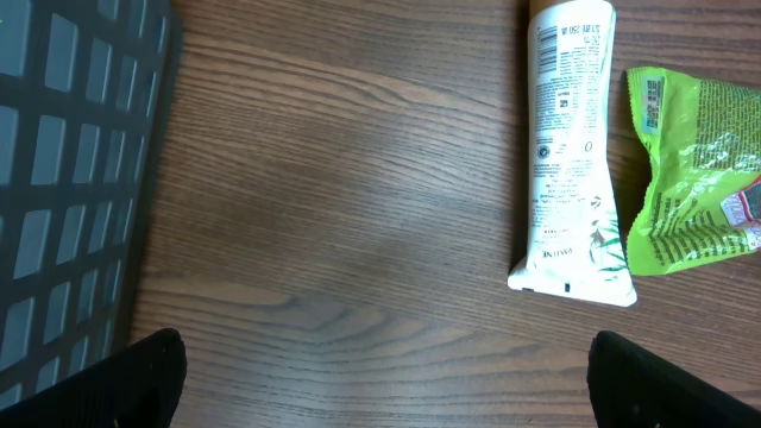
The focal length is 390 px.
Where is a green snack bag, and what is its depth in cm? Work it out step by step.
Position in the image: (695, 167)
Opposite edges: (693, 77), (693, 266)
Span in pixels = 266 - 77 = 189 px
Actual span: about 12.3 cm
Depth = focal length * actual span / span in pixels = 390 * 12.3 / 189 = 25.4 cm
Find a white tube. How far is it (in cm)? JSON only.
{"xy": [571, 143], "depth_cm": 22.9}
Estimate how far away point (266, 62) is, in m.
0.264
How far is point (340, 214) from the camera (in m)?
0.273
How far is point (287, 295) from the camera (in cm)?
27.7
